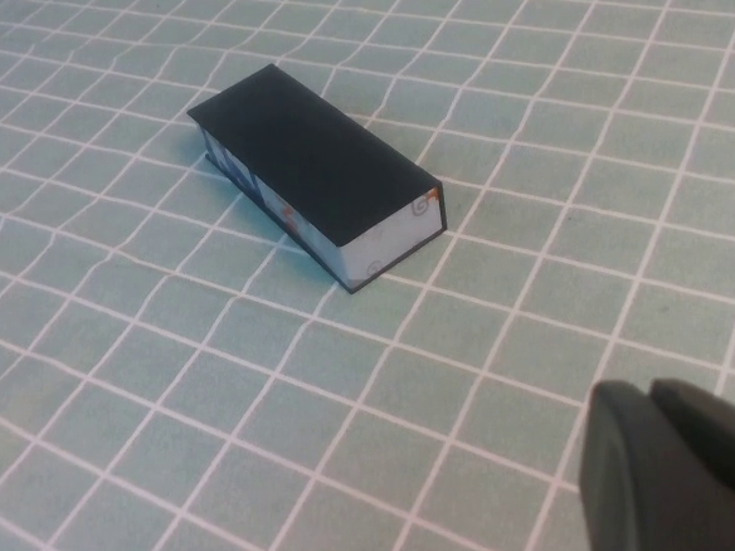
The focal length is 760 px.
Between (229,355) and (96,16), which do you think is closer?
(229,355)

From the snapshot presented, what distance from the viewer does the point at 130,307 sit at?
17.04 inches

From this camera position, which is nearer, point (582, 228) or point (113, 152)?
point (582, 228)

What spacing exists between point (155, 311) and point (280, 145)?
0.121 meters

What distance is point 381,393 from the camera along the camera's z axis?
0.370 metres

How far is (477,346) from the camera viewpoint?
380mm

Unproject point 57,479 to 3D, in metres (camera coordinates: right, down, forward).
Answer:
(-0.149, 0.098, 0.365)

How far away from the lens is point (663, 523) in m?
0.077

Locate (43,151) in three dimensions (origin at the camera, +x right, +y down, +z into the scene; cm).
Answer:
(-23.3, -8.9, 55.3)

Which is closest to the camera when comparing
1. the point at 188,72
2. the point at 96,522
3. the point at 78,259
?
the point at 96,522

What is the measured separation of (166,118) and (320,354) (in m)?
0.255

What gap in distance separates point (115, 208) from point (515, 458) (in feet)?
1.002

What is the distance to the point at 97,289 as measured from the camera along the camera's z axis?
0.447 m

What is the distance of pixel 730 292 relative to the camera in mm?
376

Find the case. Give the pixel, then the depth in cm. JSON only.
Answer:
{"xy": [319, 174], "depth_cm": 43.2}

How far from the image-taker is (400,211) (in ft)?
1.338

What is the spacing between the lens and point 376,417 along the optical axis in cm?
36.2

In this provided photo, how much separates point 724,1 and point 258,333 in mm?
401
